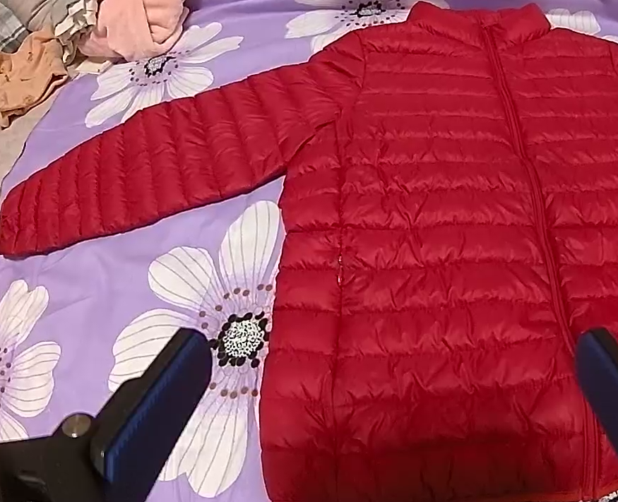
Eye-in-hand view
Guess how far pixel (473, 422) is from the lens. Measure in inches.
about 9.3in
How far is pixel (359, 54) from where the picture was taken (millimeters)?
about 450mm
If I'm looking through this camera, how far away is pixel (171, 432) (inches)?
about 3.8in
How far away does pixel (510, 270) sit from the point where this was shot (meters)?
about 0.285m
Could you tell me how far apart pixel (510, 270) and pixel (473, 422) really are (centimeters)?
about 11.4cm
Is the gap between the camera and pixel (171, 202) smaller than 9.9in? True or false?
false
